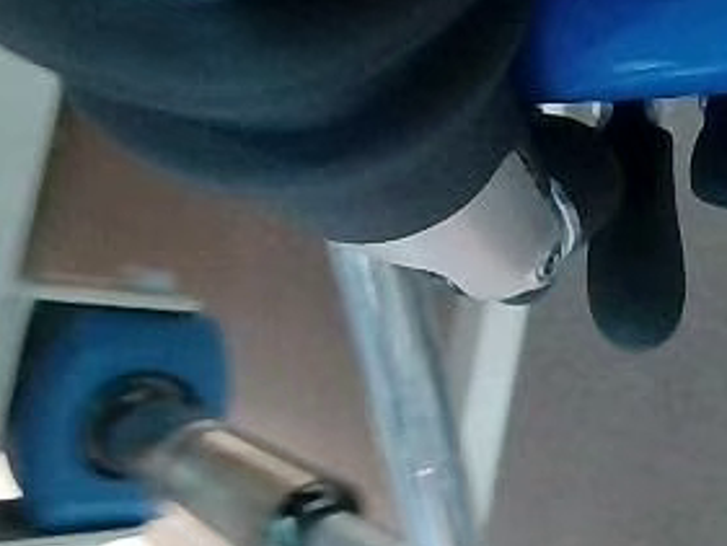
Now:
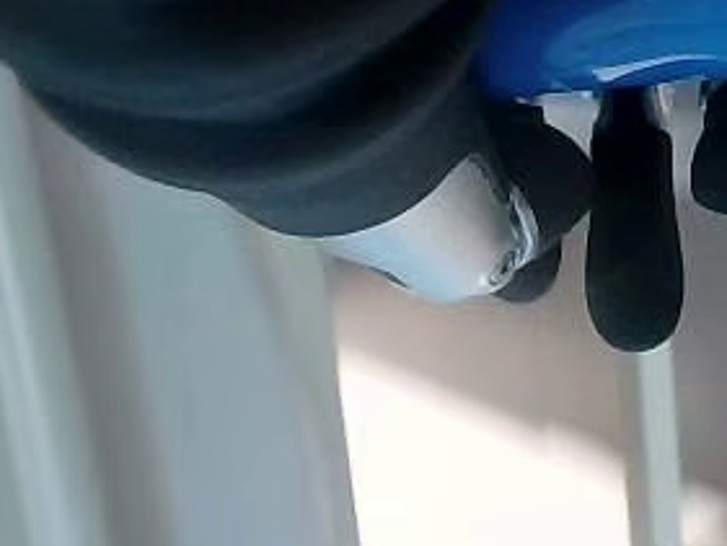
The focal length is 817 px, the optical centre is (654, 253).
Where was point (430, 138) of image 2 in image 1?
on the gripper
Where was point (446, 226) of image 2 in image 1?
on the gripper
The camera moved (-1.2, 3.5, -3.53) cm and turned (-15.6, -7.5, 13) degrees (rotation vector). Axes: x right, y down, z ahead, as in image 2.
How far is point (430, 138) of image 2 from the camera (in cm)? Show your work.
Same point in image 1: it moves with the camera, so can't triangulate
Estimated depth ≈ 7.8 cm
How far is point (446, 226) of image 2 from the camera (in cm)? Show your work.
Same point in image 1: it moves with the camera, so can't triangulate
Estimated depth ≈ 9.3 cm
